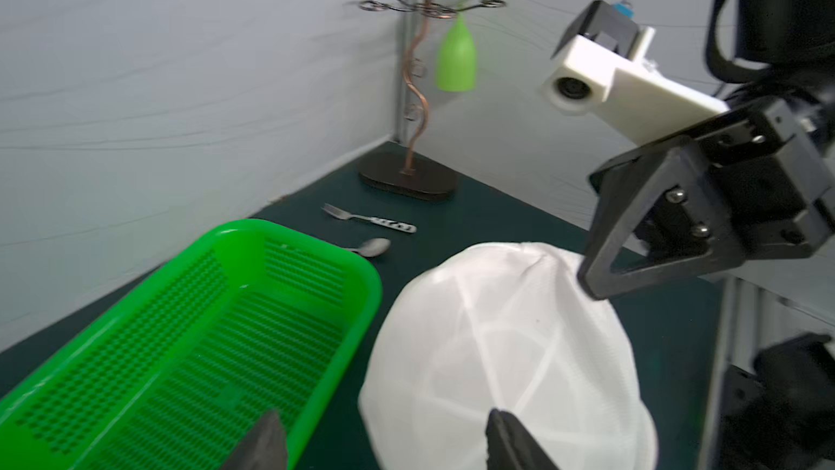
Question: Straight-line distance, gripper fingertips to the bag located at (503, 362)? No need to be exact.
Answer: Something like 9 cm.

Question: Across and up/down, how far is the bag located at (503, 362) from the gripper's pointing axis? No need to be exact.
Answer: It's 5 cm right and 4 cm down in the gripper's frame.

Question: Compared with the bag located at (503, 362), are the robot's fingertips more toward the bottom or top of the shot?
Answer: The robot's fingertips are nearer the bottom of the shot than the bag located at (503, 362).

